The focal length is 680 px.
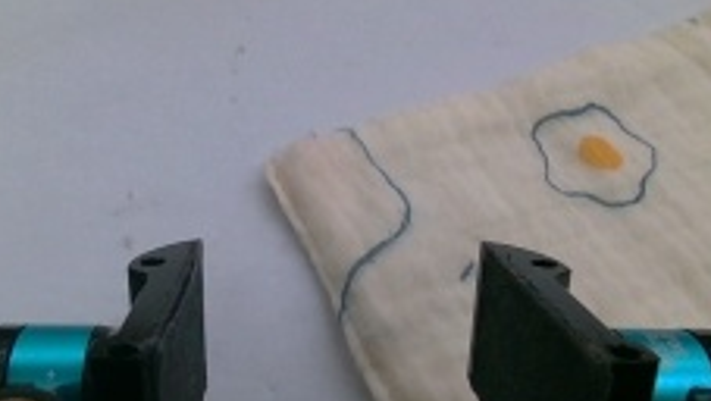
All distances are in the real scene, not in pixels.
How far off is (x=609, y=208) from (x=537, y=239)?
0.019 meters

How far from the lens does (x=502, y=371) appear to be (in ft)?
0.312

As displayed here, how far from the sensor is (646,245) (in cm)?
15.0

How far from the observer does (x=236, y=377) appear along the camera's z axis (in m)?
0.122

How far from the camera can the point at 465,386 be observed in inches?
4.95

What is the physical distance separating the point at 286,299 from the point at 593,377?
71mm

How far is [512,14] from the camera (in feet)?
0.629

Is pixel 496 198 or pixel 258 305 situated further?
pixel 496 198

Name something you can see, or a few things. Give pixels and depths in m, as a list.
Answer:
- cloth (674, 252): 0.149 m

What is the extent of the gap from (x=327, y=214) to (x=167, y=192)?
3.5 centimetres

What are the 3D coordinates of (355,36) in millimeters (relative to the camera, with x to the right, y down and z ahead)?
(-1, -42, 182)

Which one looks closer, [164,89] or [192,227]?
[192,227]

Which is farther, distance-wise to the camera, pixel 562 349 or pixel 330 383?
pixel 330 383

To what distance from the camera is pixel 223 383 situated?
121mm

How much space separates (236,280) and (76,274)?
0.033 meters

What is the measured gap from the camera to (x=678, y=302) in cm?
14.2

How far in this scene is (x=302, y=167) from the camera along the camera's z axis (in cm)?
15.4

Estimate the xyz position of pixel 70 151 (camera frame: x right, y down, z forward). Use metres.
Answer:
(-0.065, -0.011, 0.150)
